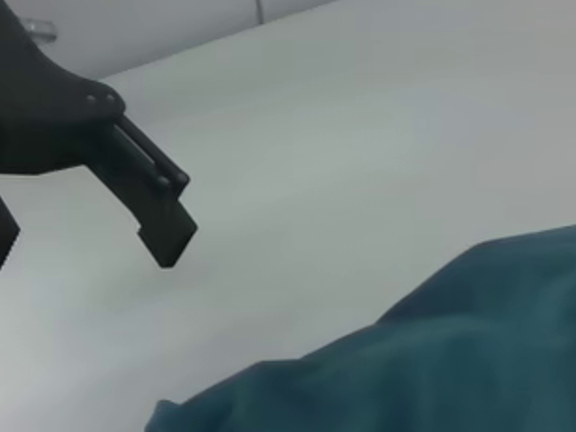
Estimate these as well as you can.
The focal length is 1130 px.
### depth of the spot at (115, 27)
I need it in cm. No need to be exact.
Around 86 centimetres.

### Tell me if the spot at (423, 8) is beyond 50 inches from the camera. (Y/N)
N.

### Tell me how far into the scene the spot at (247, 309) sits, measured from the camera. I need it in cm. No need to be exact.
Around 56 centimetres.

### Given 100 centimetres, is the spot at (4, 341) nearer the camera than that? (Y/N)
Y.

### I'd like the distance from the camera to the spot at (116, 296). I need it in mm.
Around 590 millimetres.

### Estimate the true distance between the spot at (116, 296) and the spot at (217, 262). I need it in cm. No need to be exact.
Around 6 centimetres.

